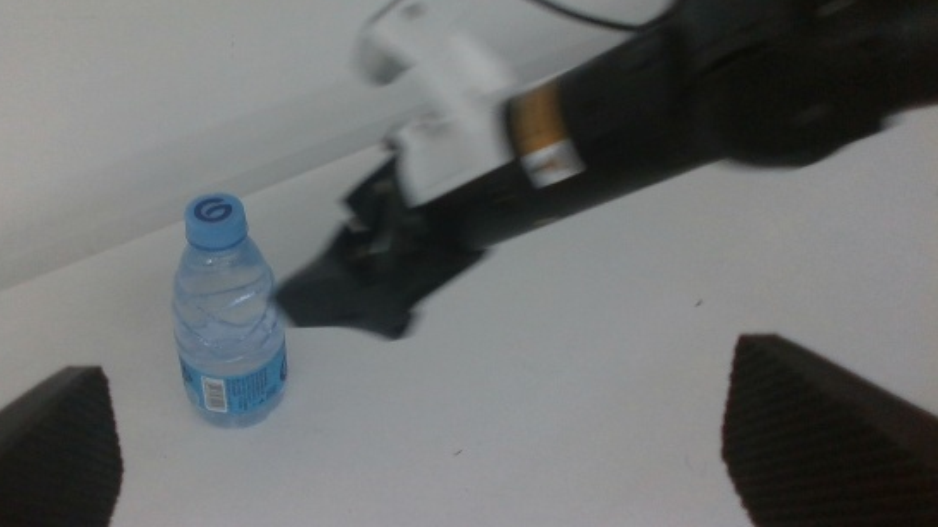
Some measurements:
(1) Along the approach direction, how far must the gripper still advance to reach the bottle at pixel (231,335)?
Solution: Around 0.292 m forward.
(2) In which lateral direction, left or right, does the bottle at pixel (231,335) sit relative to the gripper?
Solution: Looks like left.
